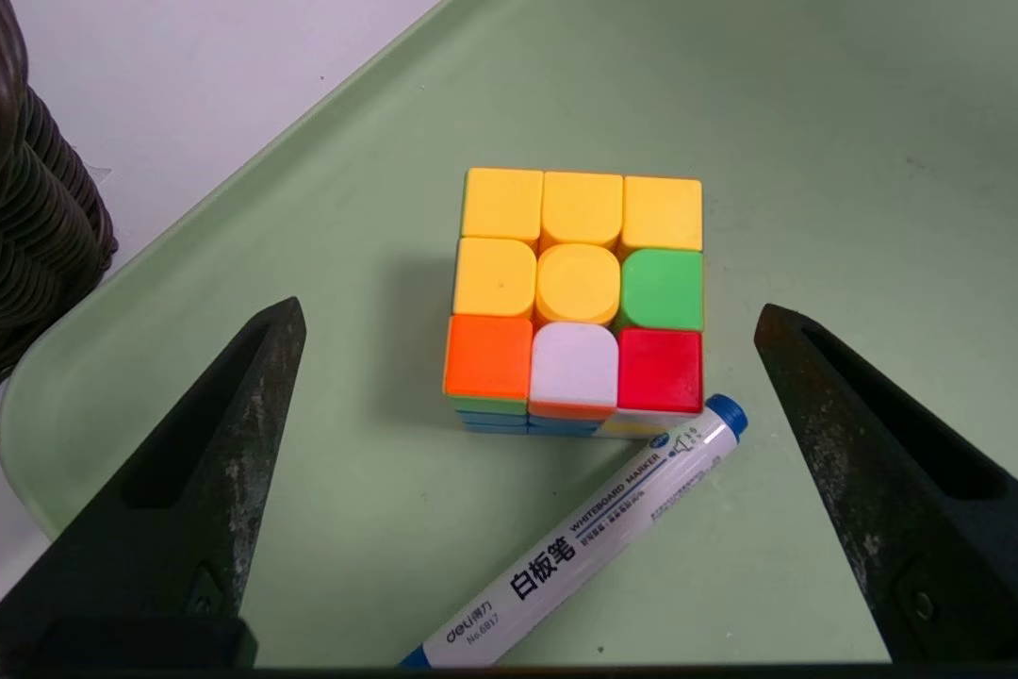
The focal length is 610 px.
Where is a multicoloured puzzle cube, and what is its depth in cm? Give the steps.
Position in the image: (575, 292)
Opposite edges: (454, 298), (703, 309)
Apparent size = √((703 − 454)² + (309 − 298)²) = 249 px
True size ≈ 5.4 cm
Depth = focal length × true size / apparent size = 610 × 5.4 / 249 = 13.2 cm
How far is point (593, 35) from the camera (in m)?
0.220
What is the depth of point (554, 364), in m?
0.130
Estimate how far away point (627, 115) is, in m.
0.210
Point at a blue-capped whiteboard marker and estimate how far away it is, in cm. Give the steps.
Position in the image: (582, 542)
Opposite edges: (559, 524), (599, 570)
Apparent size = √((599 − 559)² + (570 − 524)²) = 61 px
True size ≈ 1.5 cm
Depth = focal length × true size / apparent size = 610 × 1.5 / 61 = 15.0 cm
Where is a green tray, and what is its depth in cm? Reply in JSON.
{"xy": [825, 141], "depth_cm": 20.3}
